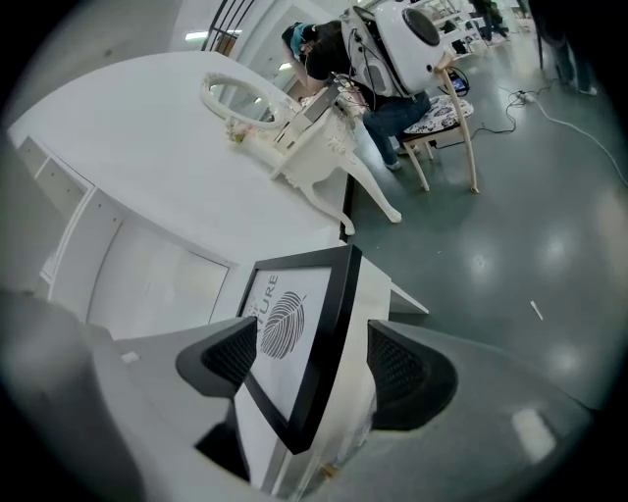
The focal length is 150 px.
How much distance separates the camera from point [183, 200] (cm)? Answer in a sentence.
From where the picture was taken, point [183, 200] is about 49.4 cm away.
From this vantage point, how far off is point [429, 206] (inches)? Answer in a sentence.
The distance between the lens and point [429, 206] is 29.9 in.
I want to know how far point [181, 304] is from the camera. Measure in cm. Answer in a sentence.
Looking through the camera, point [181, 304] is about 42.8 cm away.
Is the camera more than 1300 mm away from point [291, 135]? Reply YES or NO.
NO
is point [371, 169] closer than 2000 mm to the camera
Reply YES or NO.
YES
